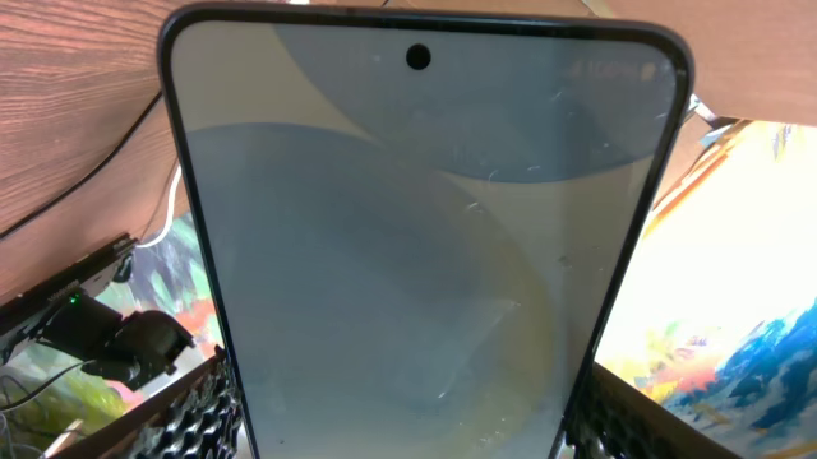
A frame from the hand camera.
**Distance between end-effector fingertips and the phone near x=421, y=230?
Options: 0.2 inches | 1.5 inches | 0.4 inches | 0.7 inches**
1.5 inches

